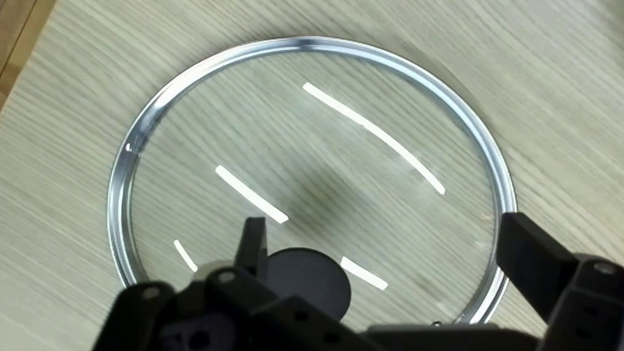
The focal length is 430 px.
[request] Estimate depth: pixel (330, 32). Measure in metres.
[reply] The camera is 0.261 metres from pixel (330, 32).
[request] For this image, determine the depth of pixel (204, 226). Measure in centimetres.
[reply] Close to 31.0 centimetres.
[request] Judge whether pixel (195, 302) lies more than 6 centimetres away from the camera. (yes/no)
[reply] Yes
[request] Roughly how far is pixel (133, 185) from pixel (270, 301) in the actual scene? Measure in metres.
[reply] Roughly 0.235 metres.
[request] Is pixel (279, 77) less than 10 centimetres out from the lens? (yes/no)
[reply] No
